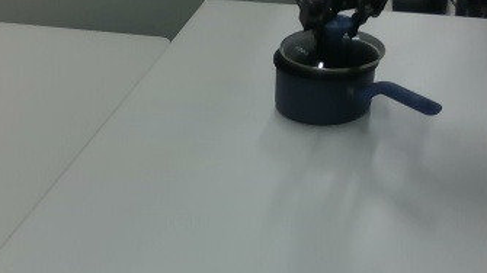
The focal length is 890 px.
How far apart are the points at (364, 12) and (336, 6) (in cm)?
5.6
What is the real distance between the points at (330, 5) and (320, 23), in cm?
3.9
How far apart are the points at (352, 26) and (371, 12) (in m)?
0.043
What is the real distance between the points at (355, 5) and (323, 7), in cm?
4.9
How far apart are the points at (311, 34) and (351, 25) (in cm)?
7.0
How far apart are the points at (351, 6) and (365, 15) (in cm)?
4.1
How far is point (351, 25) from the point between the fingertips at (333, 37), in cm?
3.3
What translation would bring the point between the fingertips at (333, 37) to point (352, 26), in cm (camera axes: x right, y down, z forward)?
2.9, -1.5, -0.8
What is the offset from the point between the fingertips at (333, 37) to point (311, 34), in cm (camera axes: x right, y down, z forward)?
-3.9, -0.1, -1.7
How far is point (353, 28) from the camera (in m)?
1.447
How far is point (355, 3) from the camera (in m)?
1.383
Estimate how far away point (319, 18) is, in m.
1.411
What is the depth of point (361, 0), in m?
1.368
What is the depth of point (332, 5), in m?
1.372
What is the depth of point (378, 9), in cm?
141.0
